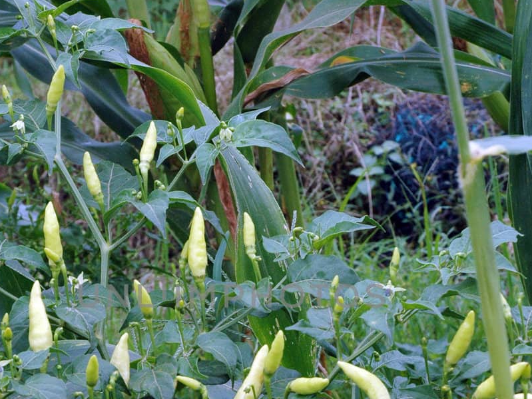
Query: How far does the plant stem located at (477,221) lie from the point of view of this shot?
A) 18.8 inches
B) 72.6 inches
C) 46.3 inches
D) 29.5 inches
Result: D) 29.5 inches
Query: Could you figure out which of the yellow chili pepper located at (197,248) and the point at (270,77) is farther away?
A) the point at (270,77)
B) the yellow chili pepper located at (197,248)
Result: A) the point at (270,77)
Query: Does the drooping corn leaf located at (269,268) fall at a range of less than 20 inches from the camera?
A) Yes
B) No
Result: B) No
